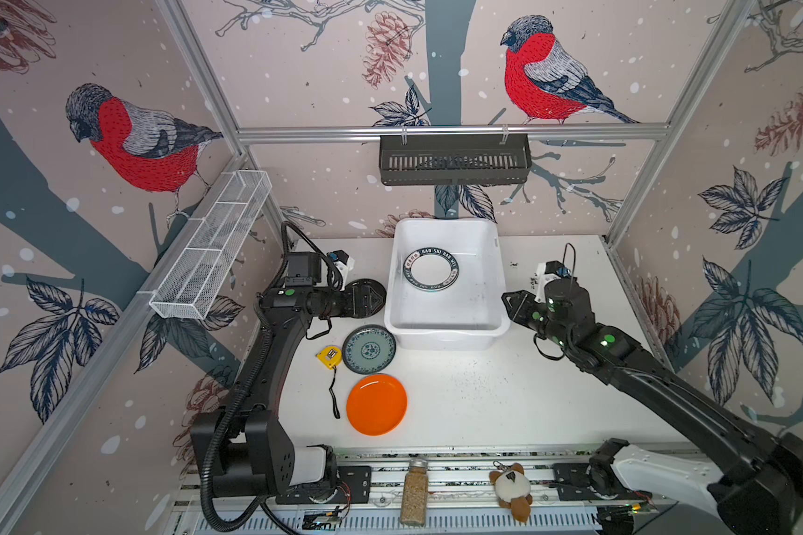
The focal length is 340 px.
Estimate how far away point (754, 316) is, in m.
0.70
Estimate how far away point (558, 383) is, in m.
0.89
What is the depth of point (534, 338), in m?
0.67
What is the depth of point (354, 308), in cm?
71.7
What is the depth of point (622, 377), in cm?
50.5
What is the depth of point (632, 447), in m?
0.65
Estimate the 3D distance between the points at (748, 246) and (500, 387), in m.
0.62
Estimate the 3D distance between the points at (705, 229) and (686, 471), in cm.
56.7
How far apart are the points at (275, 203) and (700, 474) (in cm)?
123.9
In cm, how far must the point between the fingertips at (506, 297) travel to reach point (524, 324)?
10.4
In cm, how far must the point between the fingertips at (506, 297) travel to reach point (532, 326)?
11.0
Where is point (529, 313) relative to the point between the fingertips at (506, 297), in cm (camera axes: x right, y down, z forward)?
2.2, 2.3, -10.6
